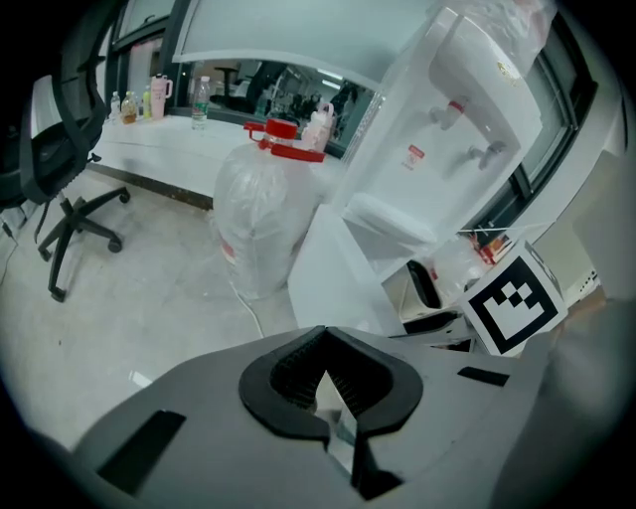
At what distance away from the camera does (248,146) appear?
242 mm

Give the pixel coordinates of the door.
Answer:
(333, 282)

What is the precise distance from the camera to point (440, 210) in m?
0.276

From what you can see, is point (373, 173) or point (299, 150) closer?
point (299, 150)

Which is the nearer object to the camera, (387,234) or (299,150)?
(299,150)

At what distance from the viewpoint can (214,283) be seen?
0.467 metres

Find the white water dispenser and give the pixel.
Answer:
(467, 89)

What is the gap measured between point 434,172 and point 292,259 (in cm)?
43.2

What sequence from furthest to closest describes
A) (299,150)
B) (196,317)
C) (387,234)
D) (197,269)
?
(197,269) → (196,317) → (387,234) → (299,150)

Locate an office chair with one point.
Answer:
(68,154)

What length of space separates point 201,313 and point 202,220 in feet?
1.480

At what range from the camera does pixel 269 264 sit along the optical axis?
397mm

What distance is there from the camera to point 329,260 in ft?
0.940

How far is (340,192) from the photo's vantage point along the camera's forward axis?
26.7 cm

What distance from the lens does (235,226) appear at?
0.840 feet

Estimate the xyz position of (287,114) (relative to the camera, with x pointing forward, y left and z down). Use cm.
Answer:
(67.0, 19.1, -79.5)

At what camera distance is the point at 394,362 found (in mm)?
55

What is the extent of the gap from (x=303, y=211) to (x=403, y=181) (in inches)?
8.75

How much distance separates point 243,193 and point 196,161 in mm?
545

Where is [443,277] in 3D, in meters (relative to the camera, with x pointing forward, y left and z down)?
(0.638, -0.630, 0.130)
